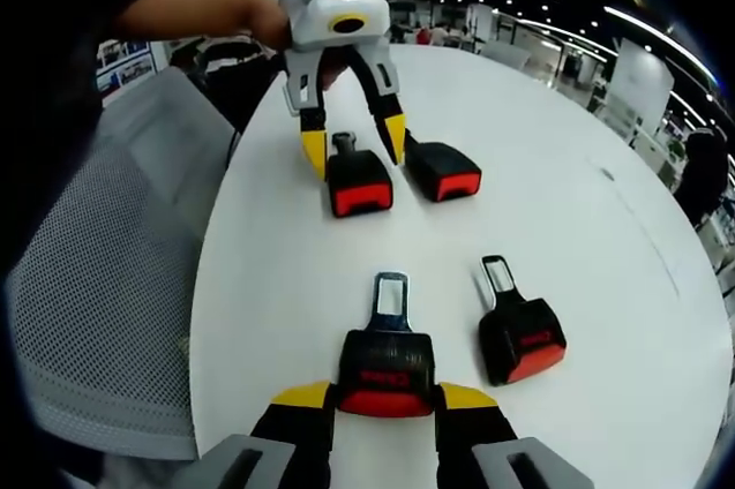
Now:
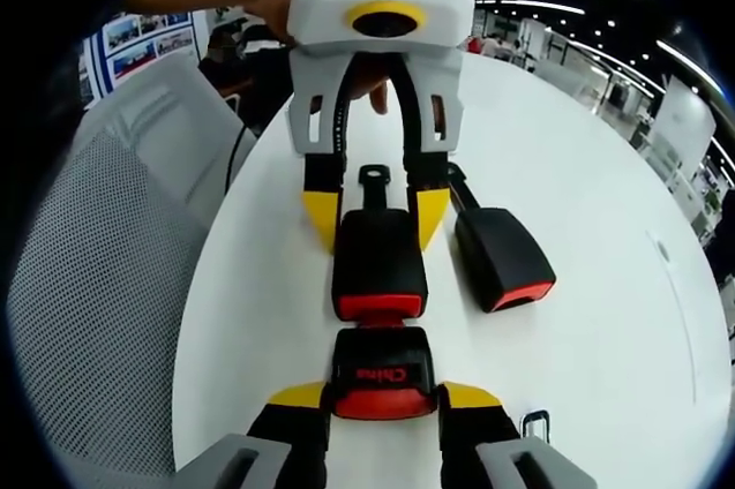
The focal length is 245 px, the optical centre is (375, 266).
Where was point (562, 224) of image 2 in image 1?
[495, 153]
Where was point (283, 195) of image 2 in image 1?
[273, 162]
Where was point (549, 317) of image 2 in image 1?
[490, 207]
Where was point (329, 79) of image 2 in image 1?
[310, 64]
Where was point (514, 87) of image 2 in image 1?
[457, 67]
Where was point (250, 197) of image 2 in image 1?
[248, 168]
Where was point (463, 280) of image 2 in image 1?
[415, 188]
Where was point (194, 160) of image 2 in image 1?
[196, 148]
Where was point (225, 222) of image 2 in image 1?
[230, 186]
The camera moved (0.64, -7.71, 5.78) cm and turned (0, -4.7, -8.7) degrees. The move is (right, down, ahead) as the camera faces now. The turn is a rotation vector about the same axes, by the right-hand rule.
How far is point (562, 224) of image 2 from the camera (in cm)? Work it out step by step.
Same point in image 1: (495, 153)
Lens distortion: too large to triangulate
Depth by eye ~ 19.6 cm
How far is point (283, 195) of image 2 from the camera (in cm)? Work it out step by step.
Same point in image 1: (273, 162)
Lens distortion: too large to triangulate
Depth by eye ~ 21.4 cm
